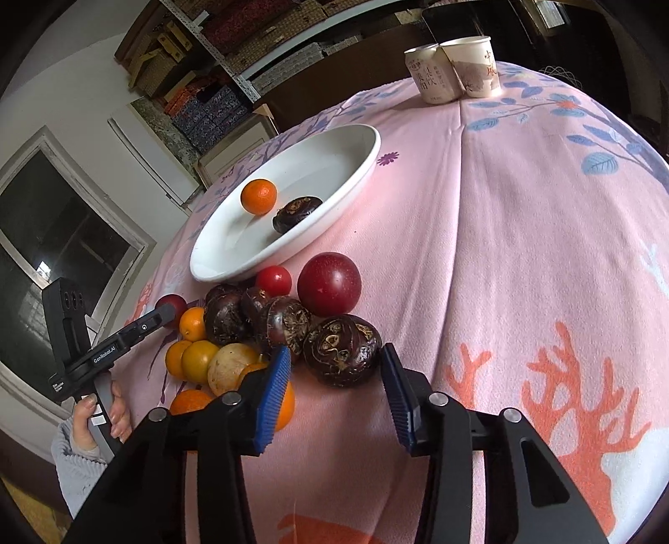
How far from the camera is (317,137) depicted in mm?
320

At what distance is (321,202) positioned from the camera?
0.696 feet

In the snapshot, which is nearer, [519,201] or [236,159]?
[519,201]

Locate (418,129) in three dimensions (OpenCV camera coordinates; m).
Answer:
(0.097, -0.184, 0.253)

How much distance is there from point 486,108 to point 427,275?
24.1cm

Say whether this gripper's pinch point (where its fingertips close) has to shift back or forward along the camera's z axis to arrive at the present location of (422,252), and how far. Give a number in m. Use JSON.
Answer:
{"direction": "forward", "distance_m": 0.024}

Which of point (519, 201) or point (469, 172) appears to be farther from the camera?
point (469, 172)

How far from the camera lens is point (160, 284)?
0.409 metres

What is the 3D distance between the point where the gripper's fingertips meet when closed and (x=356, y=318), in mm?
22

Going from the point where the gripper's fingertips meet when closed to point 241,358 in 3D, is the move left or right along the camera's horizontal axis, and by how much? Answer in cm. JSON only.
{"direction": "left", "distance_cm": 6.0}

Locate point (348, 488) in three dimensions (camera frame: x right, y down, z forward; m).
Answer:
(0.006, 0.094, 0.092)

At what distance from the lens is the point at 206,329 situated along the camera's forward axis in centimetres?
18.3

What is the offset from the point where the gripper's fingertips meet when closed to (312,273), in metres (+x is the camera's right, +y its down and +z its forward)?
(-0.014, -0.043, 0.014)

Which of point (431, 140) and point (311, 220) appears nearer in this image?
point (311, 220)

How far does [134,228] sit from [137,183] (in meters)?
0.264

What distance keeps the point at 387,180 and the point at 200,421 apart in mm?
228

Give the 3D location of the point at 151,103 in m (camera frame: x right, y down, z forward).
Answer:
(-1.199, -1.186, 1.021)

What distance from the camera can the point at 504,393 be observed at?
84 millimetres

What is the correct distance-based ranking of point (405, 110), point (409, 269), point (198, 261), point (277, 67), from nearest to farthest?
1. point (409, 269)
2. point (198, 261)
3. point (405, 110)
4. point (277, 67)

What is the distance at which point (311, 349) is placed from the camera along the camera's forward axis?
0.128m

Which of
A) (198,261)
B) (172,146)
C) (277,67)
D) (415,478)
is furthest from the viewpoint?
(172,146)

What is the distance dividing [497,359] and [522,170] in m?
0.140

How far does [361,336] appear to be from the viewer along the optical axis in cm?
12.3

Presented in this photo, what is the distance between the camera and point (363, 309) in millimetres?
154

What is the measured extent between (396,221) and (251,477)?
200 mm

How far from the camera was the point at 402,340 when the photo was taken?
0.419ft

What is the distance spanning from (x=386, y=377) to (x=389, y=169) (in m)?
0.201
